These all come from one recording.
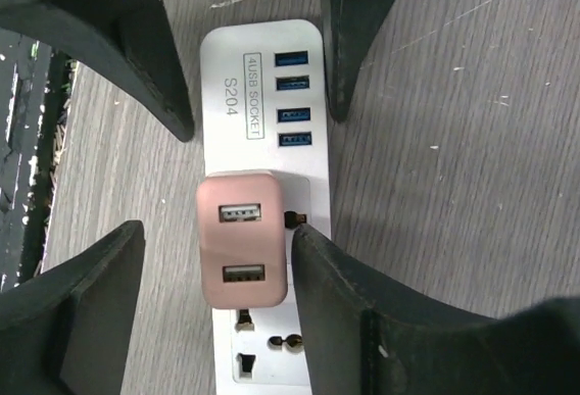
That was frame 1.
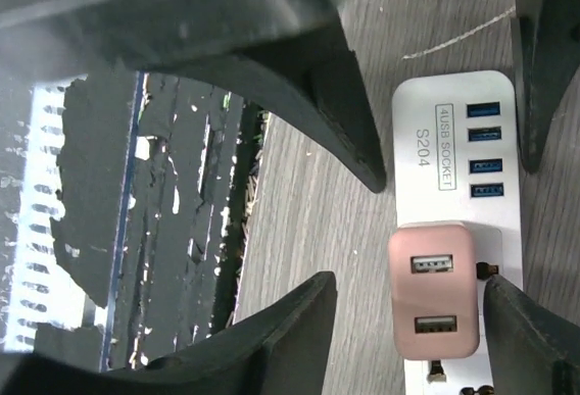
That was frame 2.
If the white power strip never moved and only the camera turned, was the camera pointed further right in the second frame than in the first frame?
No.

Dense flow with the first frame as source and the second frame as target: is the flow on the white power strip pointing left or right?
Right.

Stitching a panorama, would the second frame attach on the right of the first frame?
No.

